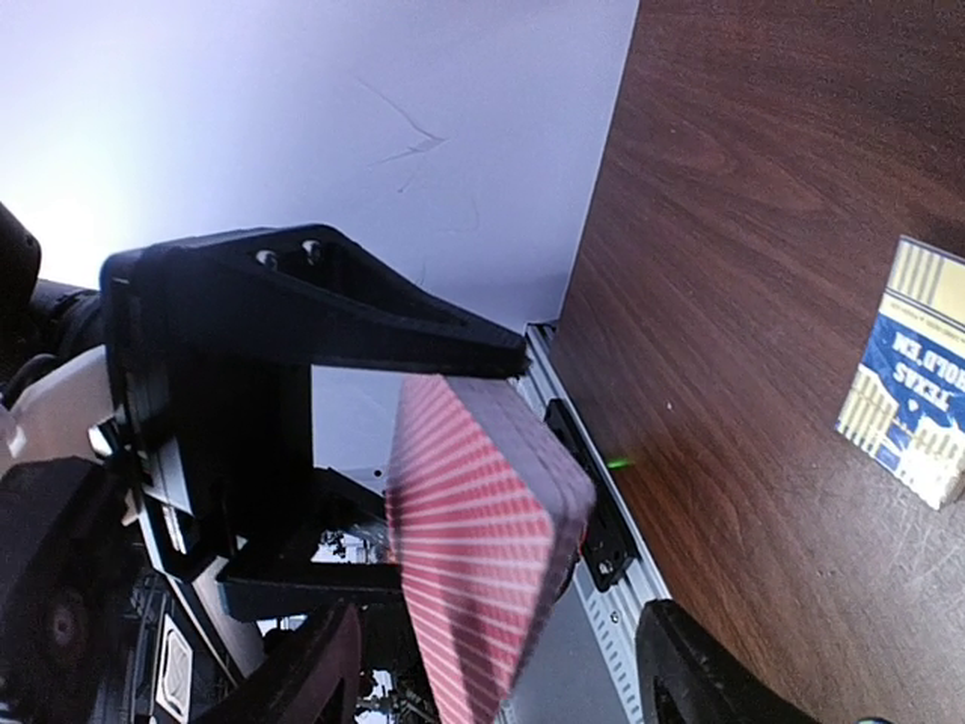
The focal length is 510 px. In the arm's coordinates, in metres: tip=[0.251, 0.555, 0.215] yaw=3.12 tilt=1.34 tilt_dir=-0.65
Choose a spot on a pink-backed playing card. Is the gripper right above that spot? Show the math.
Pink-backed playing card: pixel (487, 496)
Spot straight below the gripper: (498, 632)
Offset right in the picture ≈ 0.013 m, after correcting for the viewing angle (in raw pixels, the point is left of the landing spot)
Offset up in the picture ≈ 0.028 m
Picture right, in the arm's axes = (cos(yaw), sin(yaw)) = (cos(3.12), sin(3.12)) = (-1.000, 0.022)
Picture up, in the arm's axes = (-sin(yaw), cos(yaw)) = (-0.022, -1.000)
Move = offset right · picture right + offset up · picture up = 0.013 · (-1.000, 0.022) + 0.028 · (-0.022, -1.000) = (-0.014, -0.028) m
Goal = tip + move = (0.251, 0.555) + (-0.014, -0.028) = (0.237, 0.527) m
Distance to move = √((-0.014)² + (-0.028)²) = 0.031 m
Lined up (within 0.02 m)? 0.031 ≥ 0.02, so no
